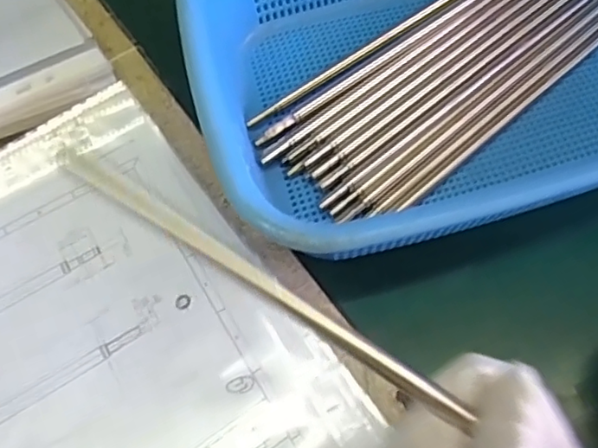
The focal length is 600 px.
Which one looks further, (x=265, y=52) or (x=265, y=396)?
(x=265, y=52)

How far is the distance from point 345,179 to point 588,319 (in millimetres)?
152

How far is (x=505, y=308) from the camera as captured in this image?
0.318m

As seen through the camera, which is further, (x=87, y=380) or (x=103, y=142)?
(x=103, y=142)

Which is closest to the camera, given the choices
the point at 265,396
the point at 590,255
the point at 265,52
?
the point at 265,396

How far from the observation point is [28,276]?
311 mm

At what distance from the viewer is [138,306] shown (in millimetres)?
298

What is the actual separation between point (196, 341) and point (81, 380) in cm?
5.1

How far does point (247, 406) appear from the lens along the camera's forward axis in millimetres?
274

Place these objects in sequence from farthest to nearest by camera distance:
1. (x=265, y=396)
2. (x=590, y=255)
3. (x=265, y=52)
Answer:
(x=265, y=52), (x=590, y=255), (x=265, y=396)

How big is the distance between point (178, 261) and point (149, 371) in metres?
0.051

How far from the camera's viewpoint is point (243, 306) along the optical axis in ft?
0.951

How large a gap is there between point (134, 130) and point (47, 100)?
0.194 feet

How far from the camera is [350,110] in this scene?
0.341 m

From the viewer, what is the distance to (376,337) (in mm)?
307

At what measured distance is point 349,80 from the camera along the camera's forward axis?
0.345 meters

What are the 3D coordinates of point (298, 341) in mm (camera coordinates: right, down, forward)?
(1, 52, 280)

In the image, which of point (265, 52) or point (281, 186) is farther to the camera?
point (265, 52)

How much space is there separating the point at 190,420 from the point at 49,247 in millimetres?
112

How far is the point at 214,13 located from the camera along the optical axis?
0.324m

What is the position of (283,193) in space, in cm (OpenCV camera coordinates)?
(-0.7, -1.8, 34.0)

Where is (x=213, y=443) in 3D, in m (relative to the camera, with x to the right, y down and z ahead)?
(-0.034, 0.091, 0.270)

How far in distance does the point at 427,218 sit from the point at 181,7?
16.6 centimetres
